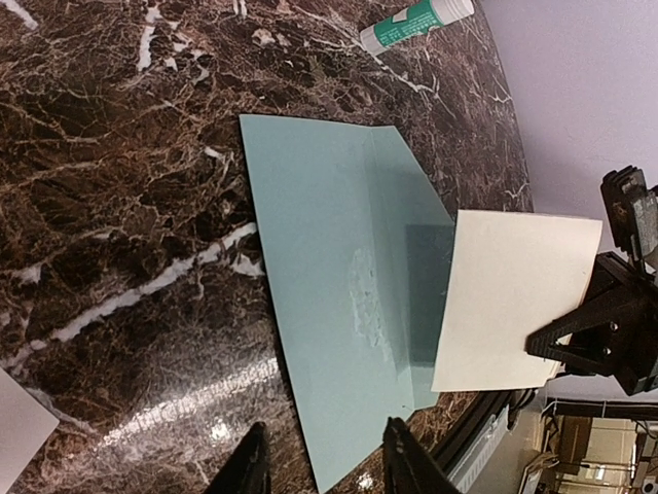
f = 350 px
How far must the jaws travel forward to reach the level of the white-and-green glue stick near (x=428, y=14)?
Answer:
Approx. 18.5 cm.
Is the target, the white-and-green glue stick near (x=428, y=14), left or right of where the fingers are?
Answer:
Right.
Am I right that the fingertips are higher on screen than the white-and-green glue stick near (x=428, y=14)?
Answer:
No.
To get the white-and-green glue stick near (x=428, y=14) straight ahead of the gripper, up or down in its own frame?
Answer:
Up.
